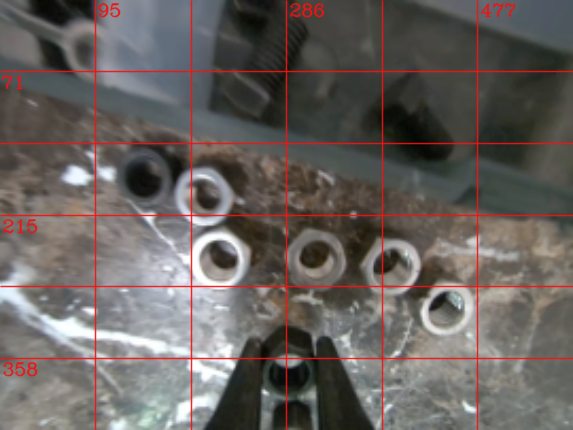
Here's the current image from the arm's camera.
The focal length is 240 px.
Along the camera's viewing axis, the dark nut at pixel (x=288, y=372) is 10 cm out.
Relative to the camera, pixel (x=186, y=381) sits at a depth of 12 cm.
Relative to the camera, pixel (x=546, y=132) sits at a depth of 10 cm.
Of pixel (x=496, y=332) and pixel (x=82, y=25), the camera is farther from pixel (x=496, y=332).
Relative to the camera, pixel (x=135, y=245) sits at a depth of 11 cm.
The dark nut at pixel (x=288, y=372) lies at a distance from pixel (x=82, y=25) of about 13 cm.
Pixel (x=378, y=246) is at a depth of 10 cm.
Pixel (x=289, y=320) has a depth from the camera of 12 cm.
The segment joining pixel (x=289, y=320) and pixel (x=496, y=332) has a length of 10 cm.
